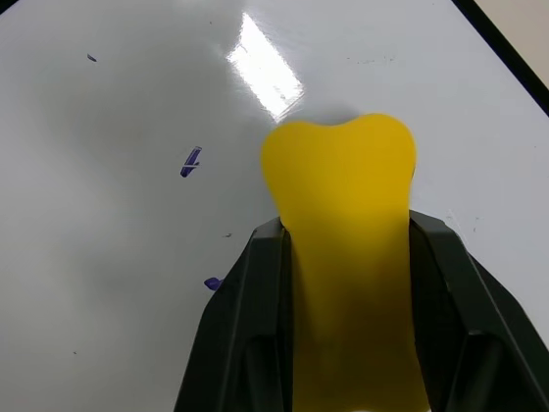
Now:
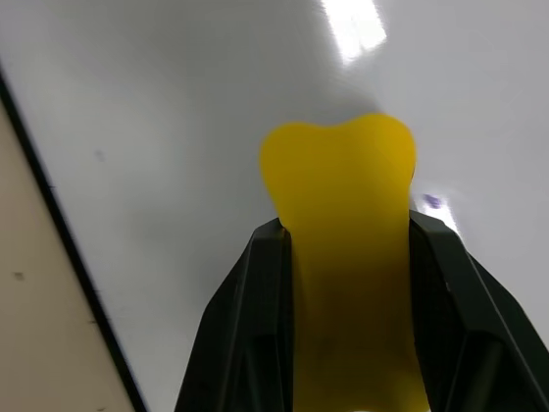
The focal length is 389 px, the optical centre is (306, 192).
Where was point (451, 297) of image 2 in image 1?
on the gripper
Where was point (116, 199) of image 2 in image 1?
out of view
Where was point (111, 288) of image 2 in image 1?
out of view
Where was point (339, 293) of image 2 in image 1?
moved
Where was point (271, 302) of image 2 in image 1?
on the gripper
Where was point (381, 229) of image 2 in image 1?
moved
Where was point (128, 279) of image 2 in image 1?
out of view
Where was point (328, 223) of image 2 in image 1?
moved
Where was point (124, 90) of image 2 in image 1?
out of view
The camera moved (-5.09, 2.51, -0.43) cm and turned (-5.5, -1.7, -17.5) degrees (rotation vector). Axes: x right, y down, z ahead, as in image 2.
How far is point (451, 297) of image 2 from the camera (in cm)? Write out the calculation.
Same point in image 1: it moves with the camera, so can't triangulate
Depth by eye ≈ 6.4 cm
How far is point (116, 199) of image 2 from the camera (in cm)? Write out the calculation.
Same point in image 1: out of view, so can't triangulate
Depth by eye ≈ 11.3 cm
